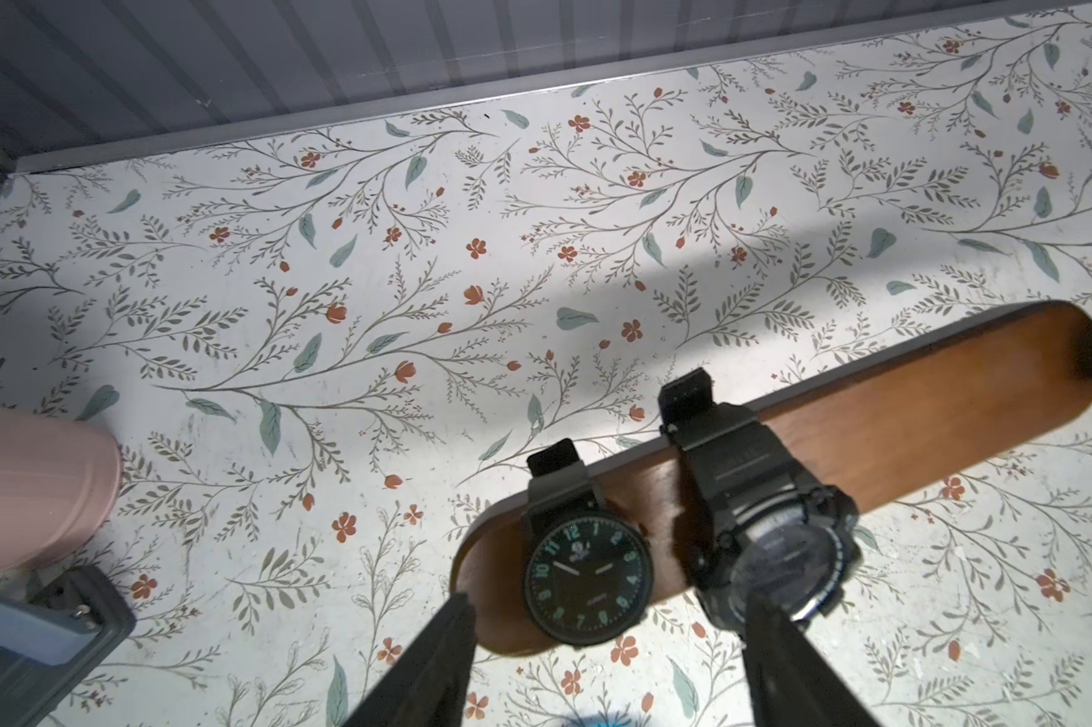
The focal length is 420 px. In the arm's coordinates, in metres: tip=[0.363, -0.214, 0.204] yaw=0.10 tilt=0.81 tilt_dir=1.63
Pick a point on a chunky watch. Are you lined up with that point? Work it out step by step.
Chunky watch: pixel (586, 574)
Going straight down, the gripper lands at: (596, 594)
Gap right in the image ≈ -0.002 m
Gap up in the image ≈ 0.005 m
Image right, in the arm's axes = (cos(yaw), sin(yaw)) = (cos(0.10), sin(0.10)) = (0.995, 0.100)
Image up, in the arm's axes = (-sin(yaw), cos(yaw)) = (-0.100, 0.995)
Move = gap right · image right + gap up · image up = -0.002 · (0.995, 0.100) + 0.005 · (-0.100, 0.995) = (-0.002, 0.005) m
Goal = tip + move = (0.363, -0.214) + (-0.002, 0.005) = (0.361, -0.209) m
Length of the move = √((-0.002)² + 0.005²) = 0.005 m
Lined up (within 0.02 m)? 0.005 < 0.02, so yes
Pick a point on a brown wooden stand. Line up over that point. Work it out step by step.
Brown wooden stand: pixel (899, 418)
Going straight down, the gripper lands at: (596, 594)
Gap right in the image ≈ 0.103 m
Gap up in the image ≈ 0.050 m
Image right, in the arm's axes = (cos(yaw), sin(yaw)) = (cos(0.10), sin(0.10)) = (0.995, 0.100)
Image up, in the arm's axes = (-sin(yaw), cos(yaw)) = (-0.100, 0.995)
Move = gap right · image right + gap up · image up = 0.103 · (0.995, 0.100) + 0.050 · (-0.100, 0.995) = (0.097, 0.060) m
Goal = tip + move = (0.363, -0.214) + (0.097, 0.060) = (0.460, -0.154) m
Length of the move = √(0.097² + 0.060²) = 0.114 m
Lined up already (within 0.02 m)? 0.114 ≥ 0.02, so no
